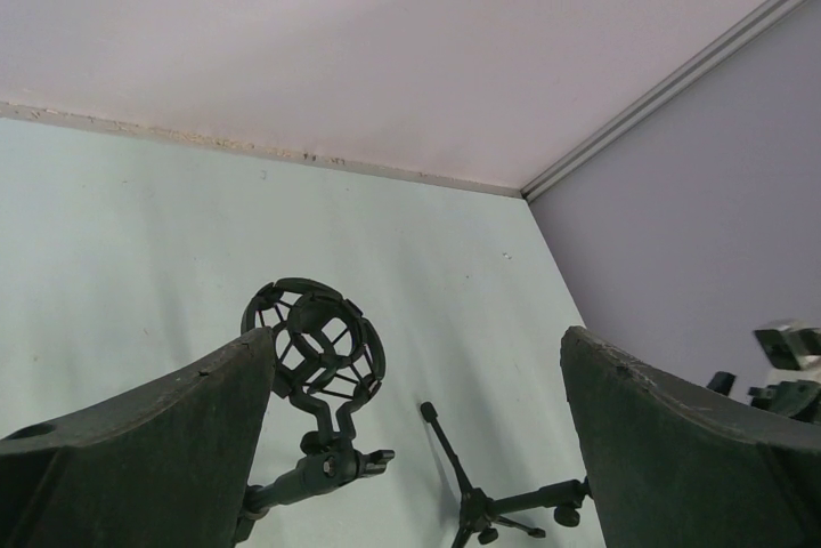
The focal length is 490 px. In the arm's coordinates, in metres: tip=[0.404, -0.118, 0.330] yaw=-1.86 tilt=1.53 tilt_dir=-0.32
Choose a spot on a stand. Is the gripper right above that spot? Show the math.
Stand: pixel (561, 496)
Spot straight below the gripper: (154, 516)
Offset right in the image ≈ 0.295 m
Offset up in the image ≈ 0.030 m
Image right, in the arm's axes = (cos(yaw), sin(yaw)) = (cos(-1.86), sin(-1.86)) = (-0.285, -0.958)
Image up, in the arm's axes = (-sin(yaw), cos(yaw)) = (0.958, -0.285)
Move = offset right × image right + offset up × image up = 0.295 × (-0.285, -0.958) + 0.030 × (0.958, -0.285) = (-0.055, -0.291) m
Goal = tip + move = (0.404, -0.118) + (-0.055, -0.291) = (0.349, -0.409) m
Length of the move = √((-0.055)² + (-0.291)²) = 0.296 m
Lined up (within 0.02 m)? 0.296 ≥ 0.02, so no
